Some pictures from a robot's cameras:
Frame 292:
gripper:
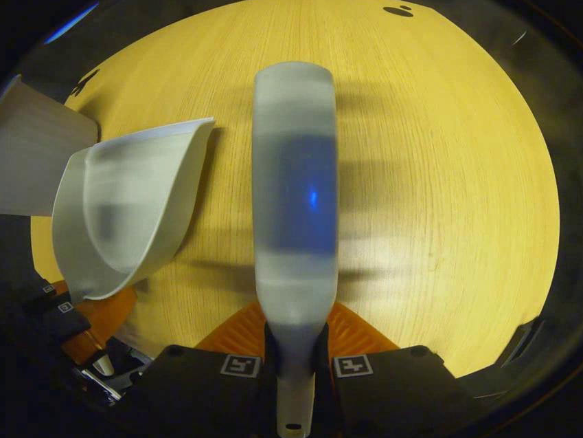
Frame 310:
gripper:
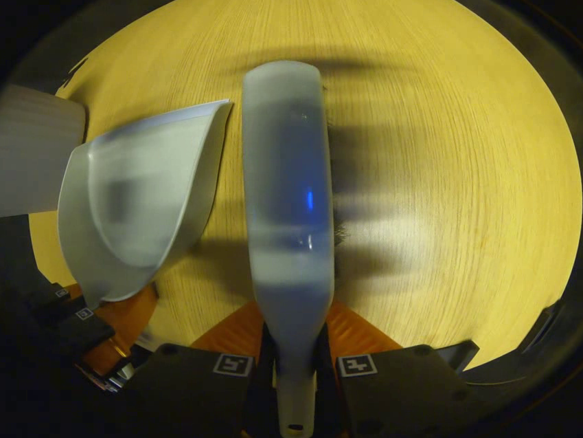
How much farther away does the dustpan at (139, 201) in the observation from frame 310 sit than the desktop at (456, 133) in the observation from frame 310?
Approximately 4.1 cm.
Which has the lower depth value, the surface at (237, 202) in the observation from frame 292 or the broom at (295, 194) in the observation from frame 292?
The broom at (295, 194) in the observation from frame 292 is nearer the lens.
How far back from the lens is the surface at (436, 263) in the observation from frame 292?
Its depth is about 13.6 cm.
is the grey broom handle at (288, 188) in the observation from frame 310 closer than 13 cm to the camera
yes
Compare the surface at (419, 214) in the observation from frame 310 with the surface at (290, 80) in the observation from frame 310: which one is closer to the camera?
I'd say the surface at (290, 80) in the observation from frame 310.
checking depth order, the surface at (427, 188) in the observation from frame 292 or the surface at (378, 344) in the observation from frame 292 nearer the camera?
The surface at (378, 344) in the observation from frame 292 is closer.
